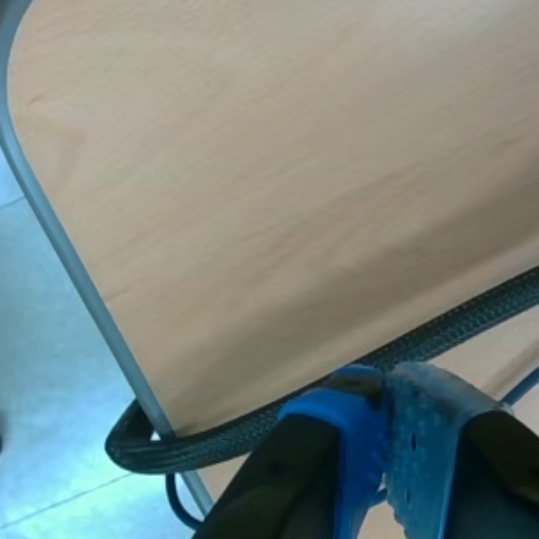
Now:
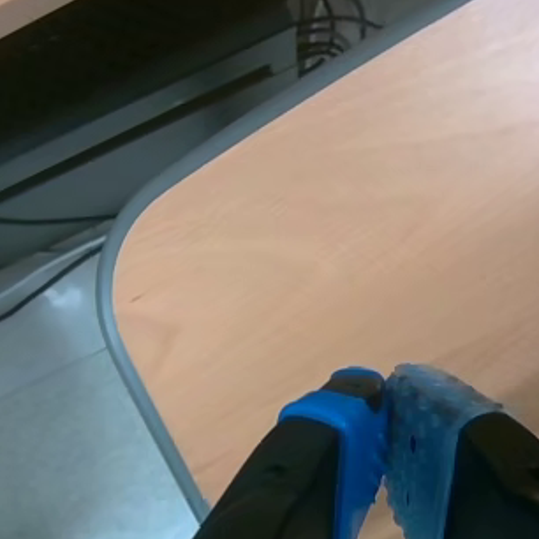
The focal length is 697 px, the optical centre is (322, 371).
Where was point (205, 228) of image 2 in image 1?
[113, 17]
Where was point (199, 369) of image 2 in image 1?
[110, 184]
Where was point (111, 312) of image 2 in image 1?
[8, 115]
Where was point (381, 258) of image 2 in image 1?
[311, 65]
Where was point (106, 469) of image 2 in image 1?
[32, 325]
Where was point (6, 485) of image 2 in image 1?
out of view
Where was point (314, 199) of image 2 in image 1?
out of view
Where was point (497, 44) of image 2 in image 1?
out of view
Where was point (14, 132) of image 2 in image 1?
out of view
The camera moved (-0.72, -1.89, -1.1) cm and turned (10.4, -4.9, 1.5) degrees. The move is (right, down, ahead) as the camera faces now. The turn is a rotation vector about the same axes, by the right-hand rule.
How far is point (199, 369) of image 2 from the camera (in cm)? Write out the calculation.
In image 1: (110, 184)
Lens distortion: small
With the camera's turn undone = (110, 184) rotated by (-10.4, 4.9, -1.5) degrees = (176, 322)
Disparity in y = 322 - 369 = -47 px
Pixels from centre = 322 - 371 = -49 px
Depth = (focal length × move down - pixels from centre × move ahead) / disparity = (697 × (-1.89) - (-49) × (-1.1)) / (-47) = (-1317.33 - 53.9) / (-47) = -1371.23 / (-47) = 29.2 cm
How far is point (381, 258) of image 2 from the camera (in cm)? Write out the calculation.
In image 1: (311, 65)
Lens distortion: small
With the camera's turn undone = (311, 65) rotated by (-10.4, 4.9, -1.5) degrees = (364, 205)
Disparity in y = 205 - 258 = -53 px
Pixels from centre = 205 - 371 = -166 px
Depth = (focal length × move down - pixels from centre × move ahead) / disparity = (697 × (-1.89) - (-166) × (-1.1)) / (-53) = (-1317.33 - 182.6) / (-53) = -1499.93 / (-53) = 28.3 cm
